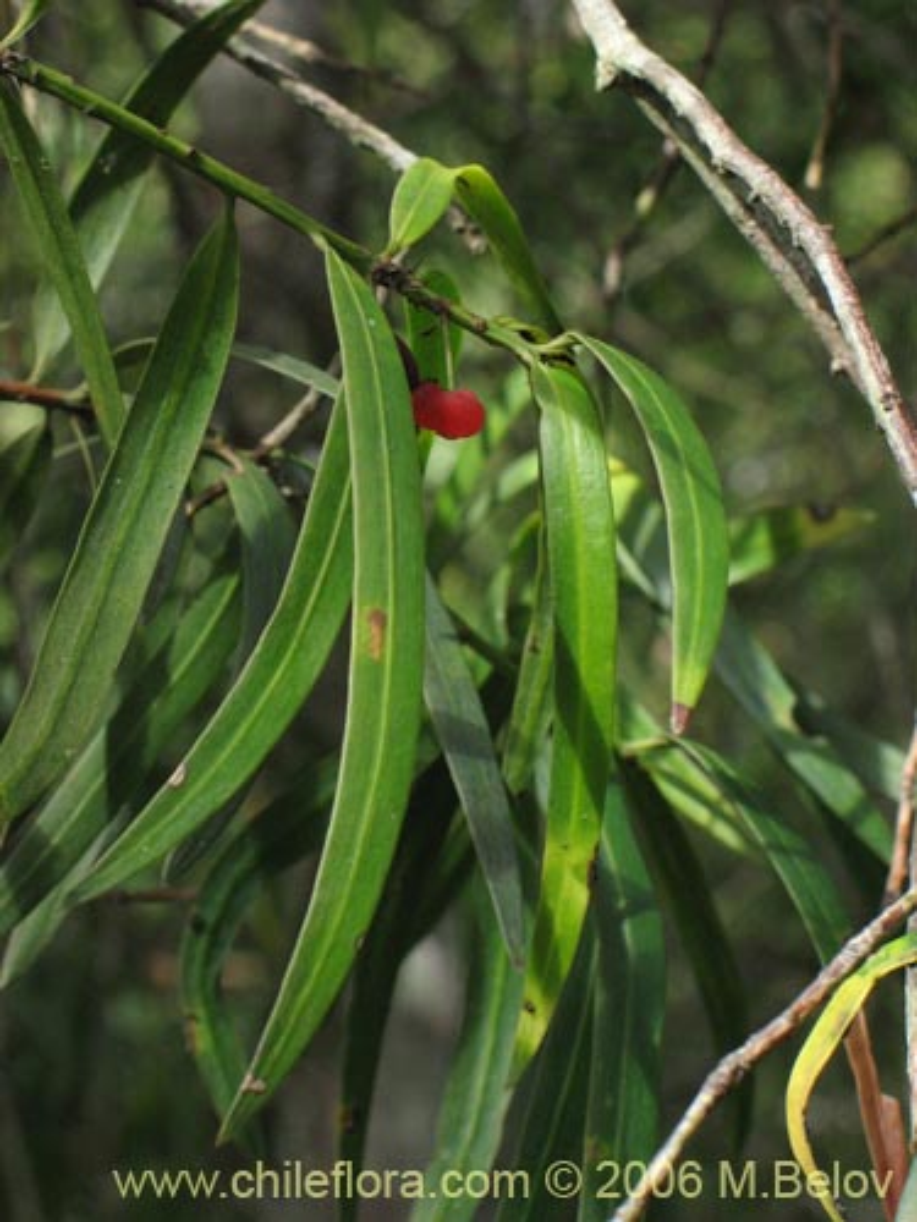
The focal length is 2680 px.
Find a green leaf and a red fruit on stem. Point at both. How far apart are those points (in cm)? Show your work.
Green leaf: at (370, 692), depth ~ 28.8 cm
Red fruit on stem: at (446, 411), depth ~ 32.0 cm
Difference in the image plane ~ 3.4 cm
Depth difference = 32.0 - 28.8 = 3.2 cm
Distance = sqrt(difference in the image plane**2 + depth difference**2) = sqrt(3.4**2 + 3.2**2) = 4.7 cm
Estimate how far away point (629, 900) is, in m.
0.38
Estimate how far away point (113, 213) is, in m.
0.38
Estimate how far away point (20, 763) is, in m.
0.31
